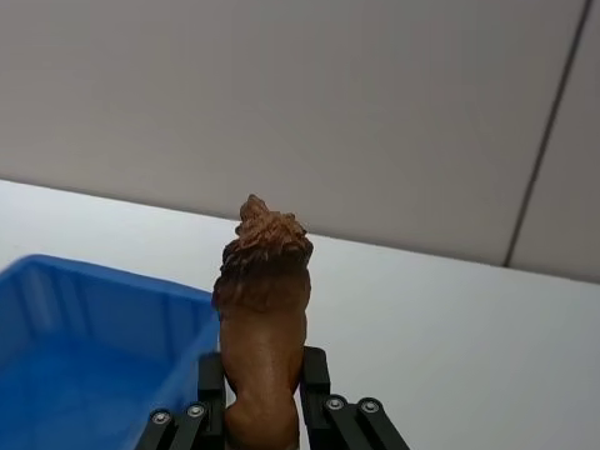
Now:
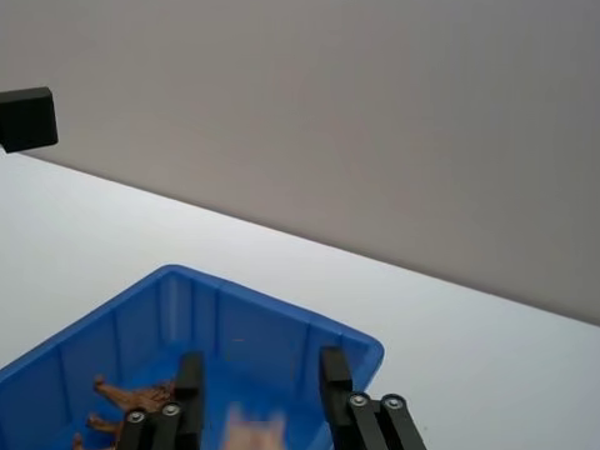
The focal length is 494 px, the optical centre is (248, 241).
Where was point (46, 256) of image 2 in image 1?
out of view
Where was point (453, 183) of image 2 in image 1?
[311, 140]
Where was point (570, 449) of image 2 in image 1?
[418, 369]
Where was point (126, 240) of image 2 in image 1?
[2, 237]
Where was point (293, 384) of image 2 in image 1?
[164, 353]
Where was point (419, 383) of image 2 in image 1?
hidden
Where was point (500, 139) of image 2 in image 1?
[345, 94]
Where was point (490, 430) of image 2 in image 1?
[350, 365]
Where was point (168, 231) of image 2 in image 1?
[46, 222]
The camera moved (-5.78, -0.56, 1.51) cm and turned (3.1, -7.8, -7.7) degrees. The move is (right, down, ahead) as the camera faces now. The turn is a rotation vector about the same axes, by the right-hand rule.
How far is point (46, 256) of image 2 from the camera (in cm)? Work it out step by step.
In image 1: out of view, so can't triangulate
Estimated depth ≈ 52.6 cm
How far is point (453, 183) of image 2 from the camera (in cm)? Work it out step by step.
In image 1: (311, 140)
Lens distortion: small
Without the rotation = (311, 140) rotated by (-3.1, 7.8, 7.7) degrees = (391, 179)
Shift in x = 391 - 453 = -62 px
Pixels from centre = 391 - 248 = 143 px
Depth = (focal length × move right - pixels from centre × move ahead) / shift = (494 × (-5.78) - 143 × 1.51) / (-62) = (-2855.32 - 215.93) / (-62) = -3071.25 / (-62) = 49.5 cm
